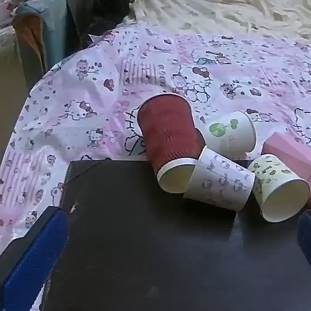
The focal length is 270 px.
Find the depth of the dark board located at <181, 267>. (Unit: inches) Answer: About 10.5 in.
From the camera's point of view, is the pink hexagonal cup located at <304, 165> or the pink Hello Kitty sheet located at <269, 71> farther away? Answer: The pink Hello Kitty sheet.
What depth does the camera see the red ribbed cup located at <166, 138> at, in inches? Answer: About 13.6 in.
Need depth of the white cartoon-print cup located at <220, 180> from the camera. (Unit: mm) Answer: About 306 mm.
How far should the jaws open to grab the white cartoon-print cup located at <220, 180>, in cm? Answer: About 7.2 cm.
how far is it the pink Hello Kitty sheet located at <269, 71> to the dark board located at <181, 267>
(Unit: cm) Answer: About 55.5 cm.
